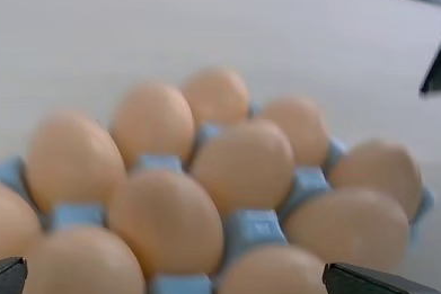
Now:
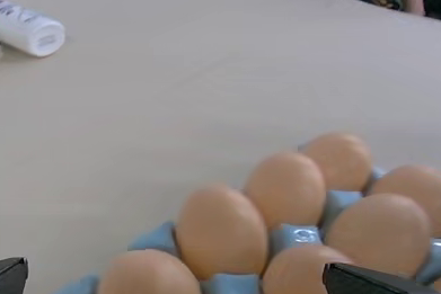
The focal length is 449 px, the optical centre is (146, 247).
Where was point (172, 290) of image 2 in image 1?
[3, 220]
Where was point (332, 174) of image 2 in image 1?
[205, 109]
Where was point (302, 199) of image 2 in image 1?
[168, 133]
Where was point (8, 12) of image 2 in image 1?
out of view
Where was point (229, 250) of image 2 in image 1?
[79, 182]
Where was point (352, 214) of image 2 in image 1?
[215, 144]
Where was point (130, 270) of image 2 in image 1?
out of view
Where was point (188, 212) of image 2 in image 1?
[38, 144]
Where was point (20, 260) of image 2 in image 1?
on the gripper
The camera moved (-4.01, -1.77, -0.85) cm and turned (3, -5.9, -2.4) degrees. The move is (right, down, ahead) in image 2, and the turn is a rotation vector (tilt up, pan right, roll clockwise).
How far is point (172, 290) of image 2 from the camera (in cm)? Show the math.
Same point in image 1: (3, 220)
Lens distortion: small
Without the rotation = (3, 220) rotated by (-3, 5.9, 2.4) degrees = (53, 239)
Shift in x = 53 − 172 = -119 px
Pixels from centre = 53 − 146 = -93 px
Depth = (focal length × move right − pixels from centre × move ahead) ÷ shift = (449 × (-4.01) − (-93) × (-0.85)) ÷ (-119) = (-1800.49 − 79.05) ÷ (-119) = -1879.54 ÷ (-119) = 15.8 cm
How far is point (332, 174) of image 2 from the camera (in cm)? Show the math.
Same point in image 1: (205, 109)
Lens distortion: small
Without the rotation = (205, 109) rotated by (-3, 5.9, 2.4) degrees = (257, 135)
Shift in x = 257 − 332 = -75 px
Pixels from centre = 257 − 146 = 111 px
Depth = (focal length × move right − pixels from centre × move ahead) ÷ shift = (449 × (-4.01) − 111 × (-0.85)) ÷ (-75) = (-1800.49 − (-94.35)) ÷ (-75) = -1706.14 ÷ (-75) = 22.7 cm
